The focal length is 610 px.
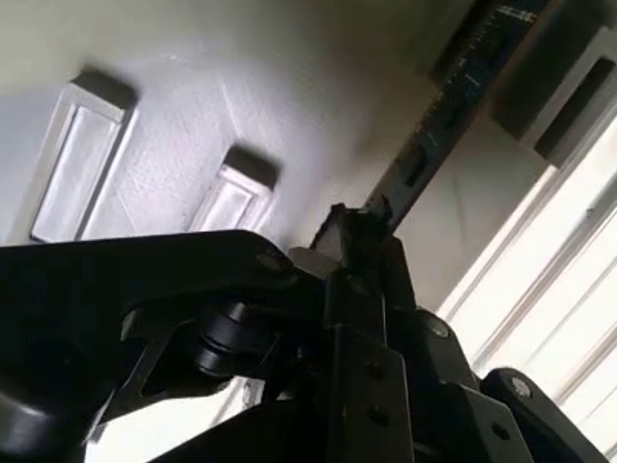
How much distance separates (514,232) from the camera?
0.207 m

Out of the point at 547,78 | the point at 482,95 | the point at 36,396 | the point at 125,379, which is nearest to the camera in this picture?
the point at 36,396

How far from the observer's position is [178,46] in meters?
0.178

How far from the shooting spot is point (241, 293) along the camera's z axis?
10.2 cm

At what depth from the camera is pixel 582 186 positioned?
0.655ft

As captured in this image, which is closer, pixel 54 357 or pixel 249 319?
pixel 54 357

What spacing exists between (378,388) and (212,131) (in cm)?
12.1

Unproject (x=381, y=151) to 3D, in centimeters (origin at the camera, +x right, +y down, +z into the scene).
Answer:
(2.3, -2.5, 18.8)

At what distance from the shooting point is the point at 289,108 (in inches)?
7.24

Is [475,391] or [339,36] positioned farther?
[339,36]

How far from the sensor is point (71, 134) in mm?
181

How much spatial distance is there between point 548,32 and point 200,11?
0.098 m

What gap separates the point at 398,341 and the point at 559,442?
3.6 centimetres

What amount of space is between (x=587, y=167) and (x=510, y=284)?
1.88 inches

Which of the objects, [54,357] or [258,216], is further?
[258,216]

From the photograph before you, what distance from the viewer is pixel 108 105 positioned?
0.578ft

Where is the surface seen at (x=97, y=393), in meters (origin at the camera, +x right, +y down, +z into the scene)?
(-0.025, 0.019, 0.071)

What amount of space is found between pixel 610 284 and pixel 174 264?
0.576ft

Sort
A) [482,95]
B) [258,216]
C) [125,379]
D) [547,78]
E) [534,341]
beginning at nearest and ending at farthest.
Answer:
[125,379]
[482,95]
[547,78]
[258,216]
[534,341]

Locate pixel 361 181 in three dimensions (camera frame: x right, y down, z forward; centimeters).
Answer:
(1.7, -1.5, 19.3)

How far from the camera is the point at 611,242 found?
0.680 ft

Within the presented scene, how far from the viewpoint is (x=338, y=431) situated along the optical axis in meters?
0.074

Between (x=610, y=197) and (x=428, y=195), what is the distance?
0.209ft
